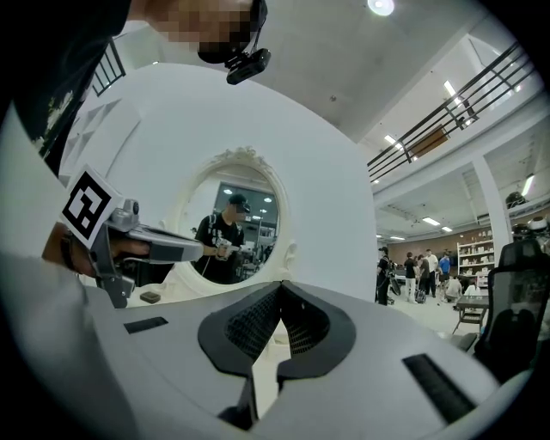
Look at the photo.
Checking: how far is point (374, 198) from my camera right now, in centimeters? Close to 254.3 centimeters.
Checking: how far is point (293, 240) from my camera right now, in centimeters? Close to 57.4 centimeters.
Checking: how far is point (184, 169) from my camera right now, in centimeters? Close to 53.0 centimeters.
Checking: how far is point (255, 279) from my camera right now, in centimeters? Close to 48.7 centimeters.
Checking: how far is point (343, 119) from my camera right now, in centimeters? Close to 331.9 centimeters.
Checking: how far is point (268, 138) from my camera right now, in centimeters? Close to 68.0 centimeters.
